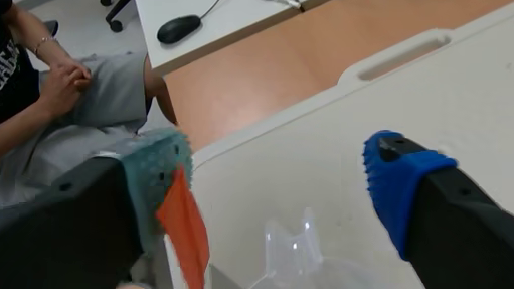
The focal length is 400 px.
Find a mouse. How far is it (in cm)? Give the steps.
Position in the image: (175, 29)
Endpoints: (159, 39), (198, 17)
Size in the image = √((198 − 159)² + (39 − 17)²) = 45 px
True size ≈ 10.1 cm
Distance from the camera = focal length × true size / size in the image = 400 × 10.1 / 45 = 89.8 cm
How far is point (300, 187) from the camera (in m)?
0.327
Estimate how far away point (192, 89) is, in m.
0.778
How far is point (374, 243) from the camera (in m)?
0.287
